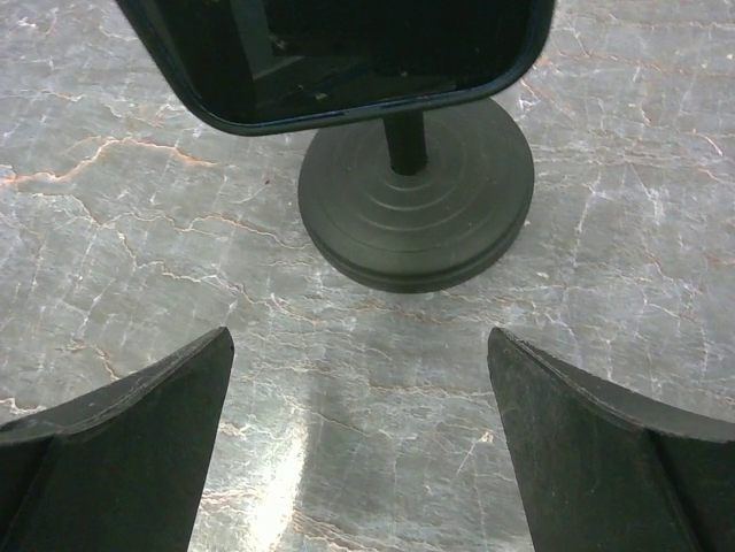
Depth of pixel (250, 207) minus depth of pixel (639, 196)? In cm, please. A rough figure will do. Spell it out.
three centimetres
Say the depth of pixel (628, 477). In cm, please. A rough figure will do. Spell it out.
seven centimetres
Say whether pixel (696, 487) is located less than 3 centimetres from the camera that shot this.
nope
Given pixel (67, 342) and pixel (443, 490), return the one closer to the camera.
pixel (443, 490)
